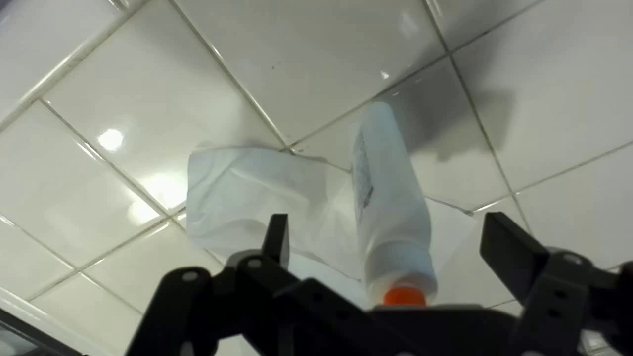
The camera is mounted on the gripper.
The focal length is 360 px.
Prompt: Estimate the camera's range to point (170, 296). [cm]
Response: 9.9 cm

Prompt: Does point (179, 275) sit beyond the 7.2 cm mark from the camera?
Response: Yes

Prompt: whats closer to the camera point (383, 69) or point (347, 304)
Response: Point (347, 304)

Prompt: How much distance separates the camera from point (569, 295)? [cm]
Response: 9.2 cm

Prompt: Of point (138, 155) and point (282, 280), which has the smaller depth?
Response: Point (282, 280)

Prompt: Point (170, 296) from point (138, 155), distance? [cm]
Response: 18.4 cm

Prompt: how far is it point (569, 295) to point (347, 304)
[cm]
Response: 5.6 cm

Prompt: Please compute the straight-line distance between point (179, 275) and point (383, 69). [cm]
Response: 16.2 cm

